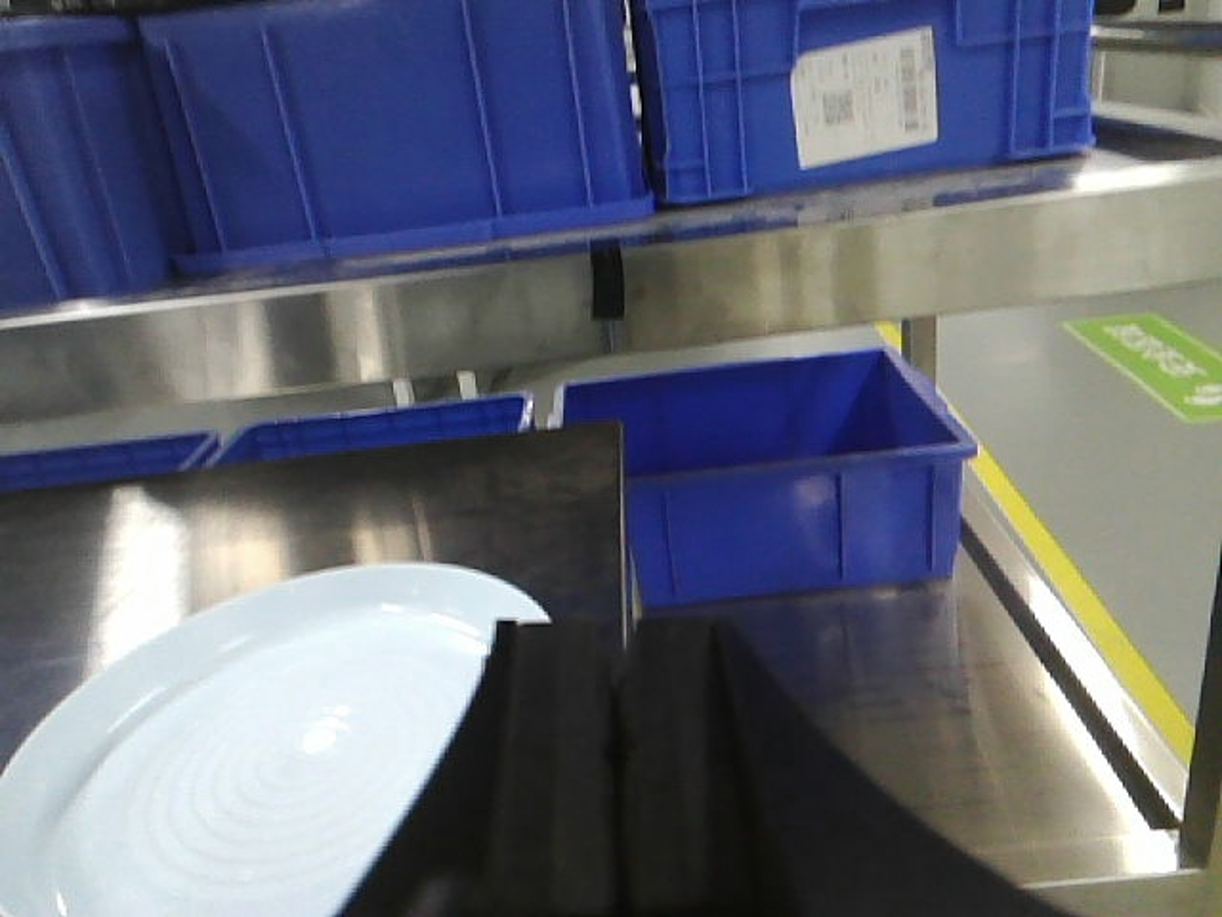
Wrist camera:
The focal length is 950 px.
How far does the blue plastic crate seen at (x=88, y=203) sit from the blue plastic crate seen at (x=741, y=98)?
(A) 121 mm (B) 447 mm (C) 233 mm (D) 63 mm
B
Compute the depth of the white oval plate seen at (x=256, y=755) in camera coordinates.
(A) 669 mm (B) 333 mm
B
